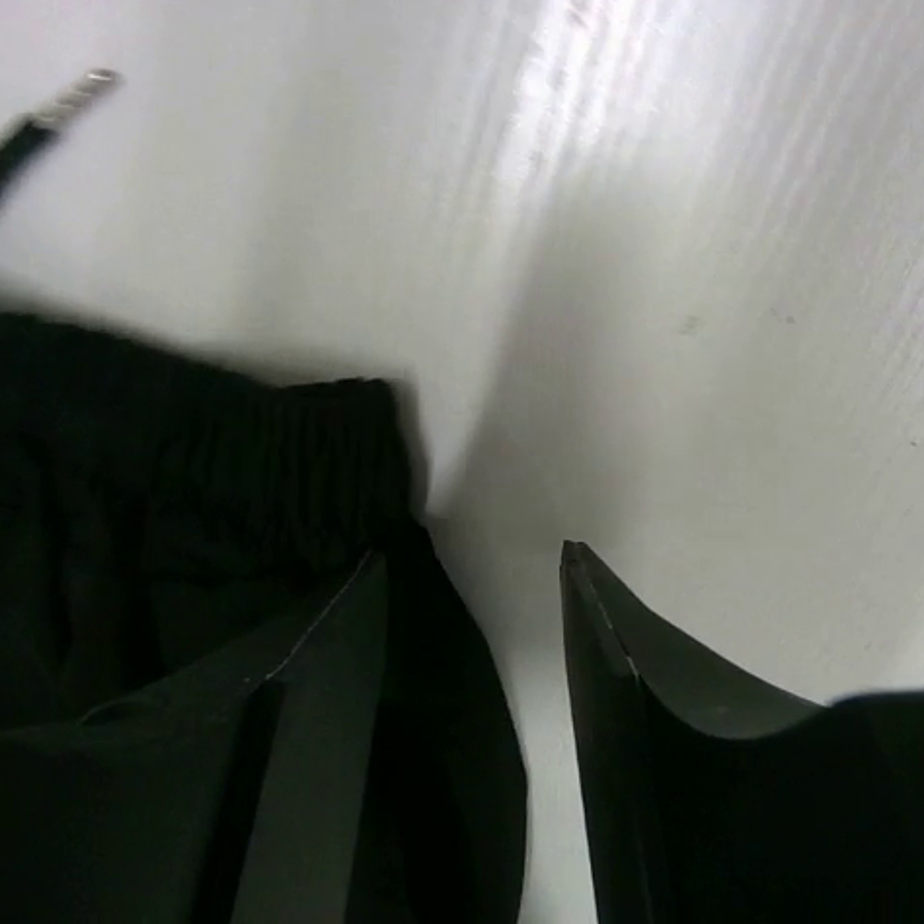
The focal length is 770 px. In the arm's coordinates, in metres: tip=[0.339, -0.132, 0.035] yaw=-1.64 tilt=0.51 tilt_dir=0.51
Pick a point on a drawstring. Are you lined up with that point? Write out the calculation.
Drawstring: at (39, 129)
Where the gripper would land: (494, 528)
Gap right in the image ≈ -0.093 m
Gap up in the image ≈ 0.077 m
Image right, in the arm's axes = (cos(yaw), sin(yaw)) = (cos(-1.64), sin(-1.64)) = (-0.069, -0.998)
Image up, in the arm's axes = (-sin(yaw), cos(yaw)) = (0.998, -0.069)
Move = gap right × image right + gap up × image up = -0.093 × (-0.069, -0.998) + 0.077 × (0.998, -0.069) = (0.083, 0.088) m
New position = tip + move = (0.339, -0.132) + (0.083, 0.088) = (0.422, -0.044) m
Distance to move = √(0.083² + 0.088²) = 0.121 m
Lined up (within 0.02 m)? 0.121 ≥ 0.02, so no
